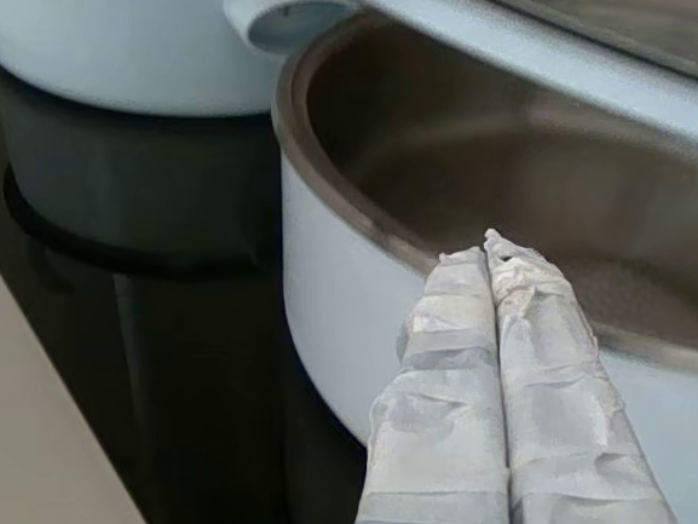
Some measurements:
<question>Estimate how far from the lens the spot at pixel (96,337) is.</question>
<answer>The spot at pixel (96,337) sits about 0.358m away.</answer>
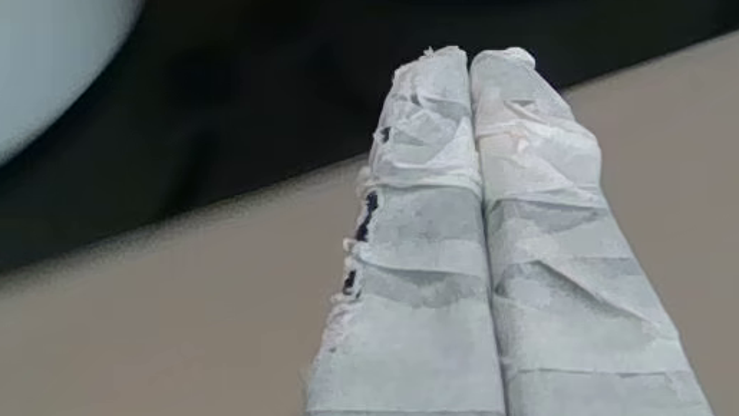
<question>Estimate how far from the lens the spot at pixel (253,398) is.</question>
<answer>The spot at pixel (253,398) sits about 0.377m away.</answer>
